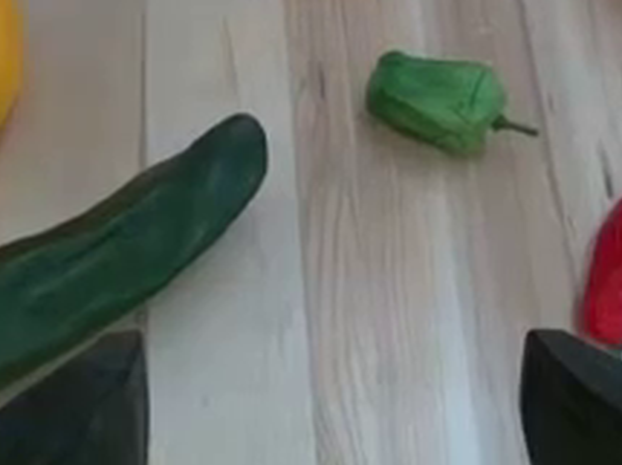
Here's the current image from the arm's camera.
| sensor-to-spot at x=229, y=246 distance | 268 mm. |
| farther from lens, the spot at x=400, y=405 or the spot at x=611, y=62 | The spot at x=611, y=62. |
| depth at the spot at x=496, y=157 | 286 mm. |
